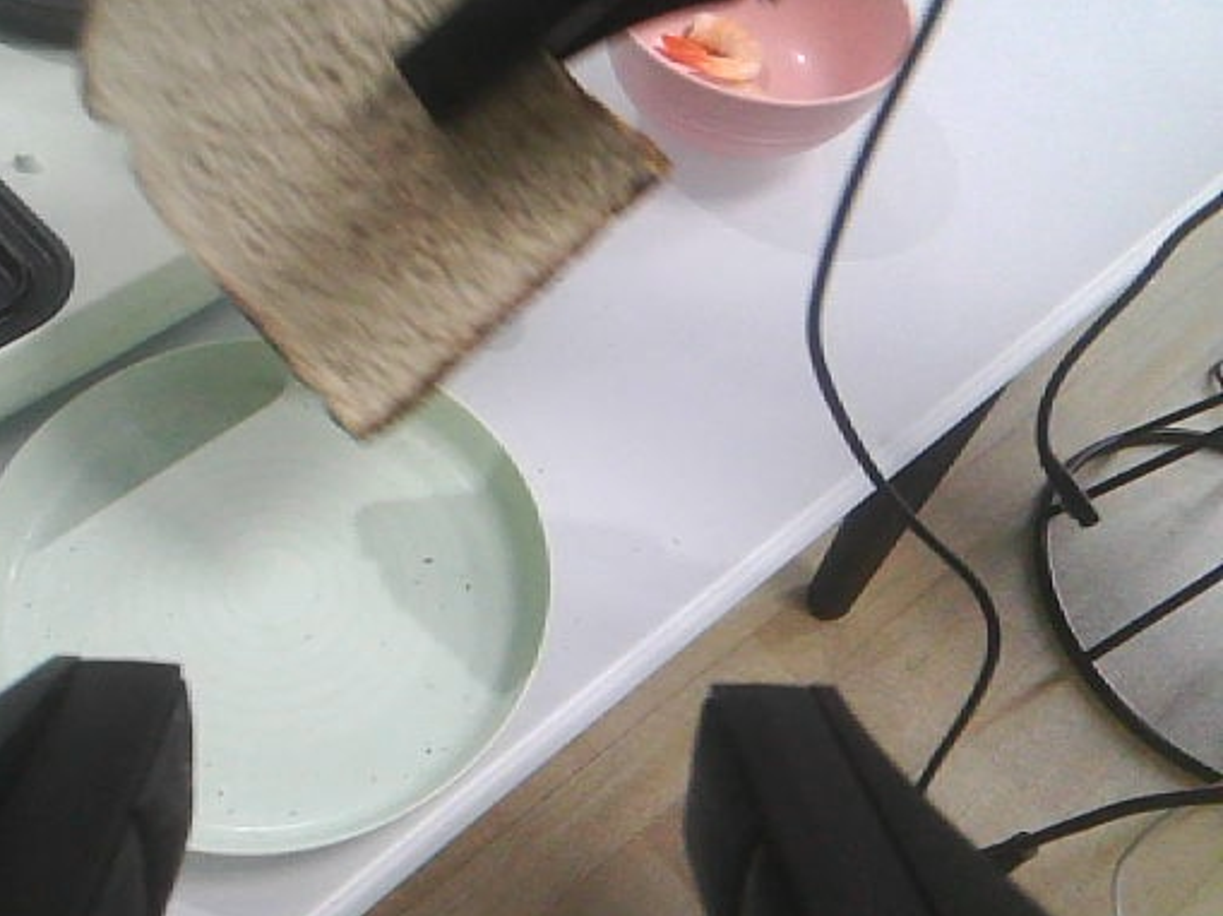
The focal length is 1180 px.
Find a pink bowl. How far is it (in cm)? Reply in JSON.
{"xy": [834, 32], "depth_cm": 54.2}
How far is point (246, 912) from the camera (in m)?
0.340
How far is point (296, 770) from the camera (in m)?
0.358
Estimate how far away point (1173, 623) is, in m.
1.389
